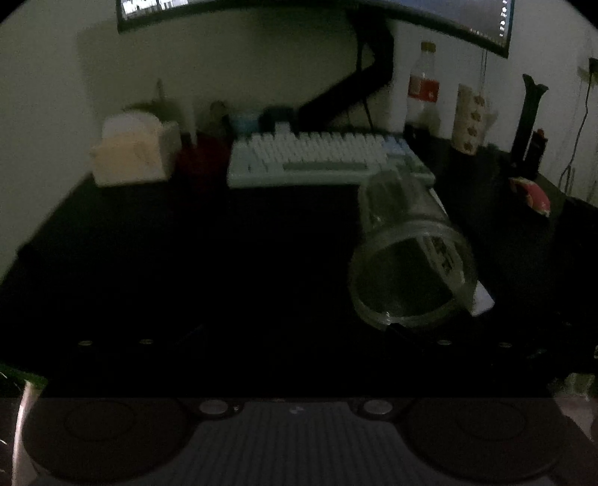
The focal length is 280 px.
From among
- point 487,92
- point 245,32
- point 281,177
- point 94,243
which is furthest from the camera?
point 487,92

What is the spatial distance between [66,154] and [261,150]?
22.03 inches

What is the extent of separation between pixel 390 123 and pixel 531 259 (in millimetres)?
468

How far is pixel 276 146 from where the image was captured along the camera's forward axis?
401 millimetres

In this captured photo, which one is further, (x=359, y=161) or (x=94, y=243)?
(x=359, y=161)

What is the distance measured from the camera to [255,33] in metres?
0.436

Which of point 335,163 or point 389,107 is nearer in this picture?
point 335,163

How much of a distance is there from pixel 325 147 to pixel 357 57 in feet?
0.943

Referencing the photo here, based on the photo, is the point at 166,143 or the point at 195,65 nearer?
the point at 166,143

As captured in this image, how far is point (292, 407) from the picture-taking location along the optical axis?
2.41 inches

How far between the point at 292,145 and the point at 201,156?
142 millimetres

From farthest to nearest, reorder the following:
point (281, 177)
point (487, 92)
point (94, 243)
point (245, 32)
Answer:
point (487, 92) → point (245, 32) → point (281, 177) → point (94, 243)

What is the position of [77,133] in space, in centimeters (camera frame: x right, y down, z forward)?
(-54.1, -31.3, 48.2)

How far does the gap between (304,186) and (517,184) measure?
0.404m

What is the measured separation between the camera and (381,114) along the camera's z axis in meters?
0.574

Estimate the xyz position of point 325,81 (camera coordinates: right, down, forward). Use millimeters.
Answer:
(68, -392, 521)

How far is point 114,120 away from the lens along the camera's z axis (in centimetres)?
36.2

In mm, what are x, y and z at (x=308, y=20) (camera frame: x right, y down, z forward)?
(30, -497, 419)

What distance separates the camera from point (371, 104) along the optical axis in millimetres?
558

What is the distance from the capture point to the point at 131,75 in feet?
1.470

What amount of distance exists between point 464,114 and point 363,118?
0.237 meters

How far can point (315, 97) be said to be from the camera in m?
0.544

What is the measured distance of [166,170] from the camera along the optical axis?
37.8 centimetres
